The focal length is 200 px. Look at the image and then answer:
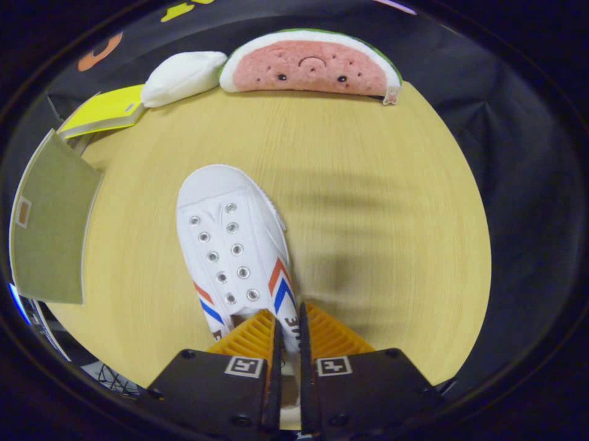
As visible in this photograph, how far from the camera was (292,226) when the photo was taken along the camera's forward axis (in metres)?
0.19

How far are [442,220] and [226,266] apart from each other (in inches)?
9.30

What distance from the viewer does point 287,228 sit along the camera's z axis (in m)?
0.19

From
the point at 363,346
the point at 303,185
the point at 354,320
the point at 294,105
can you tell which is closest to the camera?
the point at 363,346

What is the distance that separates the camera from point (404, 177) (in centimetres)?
20.9

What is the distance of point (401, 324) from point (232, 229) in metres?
0.19

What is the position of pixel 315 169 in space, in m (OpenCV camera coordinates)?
(0.023, -0.065, 0.213)

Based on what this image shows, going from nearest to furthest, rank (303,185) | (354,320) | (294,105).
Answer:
1. (354,320)
2. (303,185)
3. (294,105)

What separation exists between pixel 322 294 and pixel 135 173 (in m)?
0.33

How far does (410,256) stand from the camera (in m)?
0.18

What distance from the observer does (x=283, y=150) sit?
0.740 ft

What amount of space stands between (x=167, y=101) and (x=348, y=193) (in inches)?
14.91

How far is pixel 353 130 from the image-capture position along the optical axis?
0.24m

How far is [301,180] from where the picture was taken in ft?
0.69

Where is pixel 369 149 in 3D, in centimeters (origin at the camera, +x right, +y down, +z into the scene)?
(9.5, -10.4, 22.4)

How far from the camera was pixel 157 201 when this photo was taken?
0.21 meters

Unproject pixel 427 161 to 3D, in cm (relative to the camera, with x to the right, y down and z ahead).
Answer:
(18.6, -9.7, 21.9)

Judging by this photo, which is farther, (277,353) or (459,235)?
(459,235)

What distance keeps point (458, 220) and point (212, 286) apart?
282 mm

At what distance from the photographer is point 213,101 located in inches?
10.80

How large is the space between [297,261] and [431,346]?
206mm

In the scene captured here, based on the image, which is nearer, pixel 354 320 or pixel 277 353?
pixel 277 353

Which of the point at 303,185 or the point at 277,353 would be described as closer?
the point at 277,353
